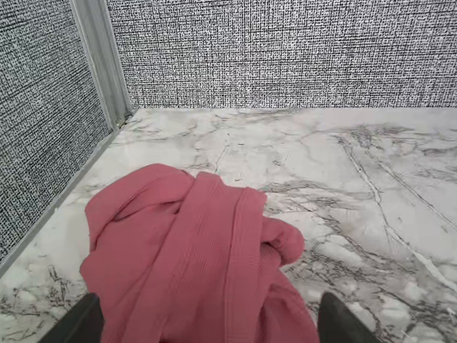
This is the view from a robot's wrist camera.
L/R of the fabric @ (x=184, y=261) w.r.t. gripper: Left
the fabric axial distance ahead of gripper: 73 millimetres
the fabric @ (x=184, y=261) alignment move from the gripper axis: 12 millimetres left and 57 millimetres down
